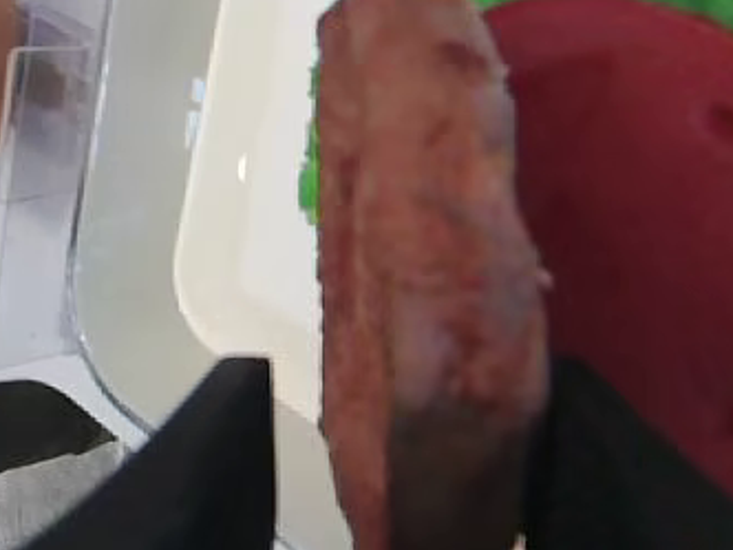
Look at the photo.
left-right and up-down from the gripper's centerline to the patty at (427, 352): 0.3 cm to the right, 1.7 cm up
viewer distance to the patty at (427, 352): 10.4 cm
